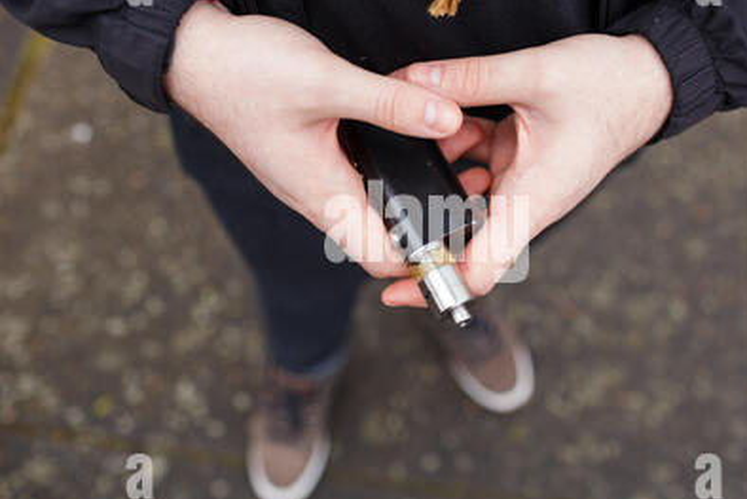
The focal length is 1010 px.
1. Tell me which of the dark jeans and the grey sneaker at (289, 439) is more distant from the lens. Answer in a sentence.
Comparing the dark jeans with the grey sneaker at (289, 439), the object at greater depth is the grey sneaker.
2. In three-dimensional space, how far apart are the dark jeans at (275, 255) and the grey sneaker at (289, 439)? Answer in a sentence.
The grey sneaker at (289, 439) lies at a distance from the dark jeans at (275, 255) of about 0.40 metres.
